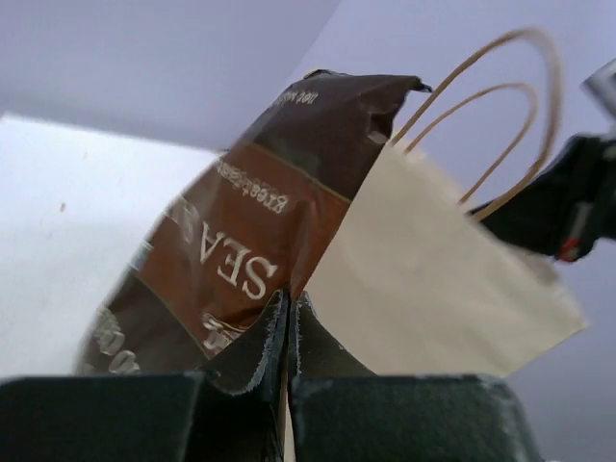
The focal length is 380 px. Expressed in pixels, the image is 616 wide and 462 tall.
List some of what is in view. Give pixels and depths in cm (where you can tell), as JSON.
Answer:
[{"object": "bag", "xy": [433, 279]}, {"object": "brown packet", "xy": [251, 232], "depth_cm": 14.3}]

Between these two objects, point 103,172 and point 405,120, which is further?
point 405,120

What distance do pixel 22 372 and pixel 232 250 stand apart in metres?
0.272

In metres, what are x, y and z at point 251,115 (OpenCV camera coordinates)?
(-0.142, -0.271, 0.853)

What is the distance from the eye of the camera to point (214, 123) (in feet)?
2.612

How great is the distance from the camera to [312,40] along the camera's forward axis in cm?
79.8

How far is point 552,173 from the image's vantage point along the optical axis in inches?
11.71

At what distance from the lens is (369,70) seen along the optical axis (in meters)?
0.756

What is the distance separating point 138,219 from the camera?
20.03 inches

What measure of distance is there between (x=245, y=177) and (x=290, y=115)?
0.030 metres

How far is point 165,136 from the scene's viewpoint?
73.1 cm

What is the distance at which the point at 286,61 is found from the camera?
2.606ft

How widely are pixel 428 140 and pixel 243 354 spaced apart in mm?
696

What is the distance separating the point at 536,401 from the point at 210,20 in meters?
0.851

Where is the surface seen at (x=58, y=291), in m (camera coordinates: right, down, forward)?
(-0.251, 0.056, 0.364)

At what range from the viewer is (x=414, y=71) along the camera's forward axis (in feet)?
2.331

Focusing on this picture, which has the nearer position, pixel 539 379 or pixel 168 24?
pixel 168 24

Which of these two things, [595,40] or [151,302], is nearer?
[151,302]
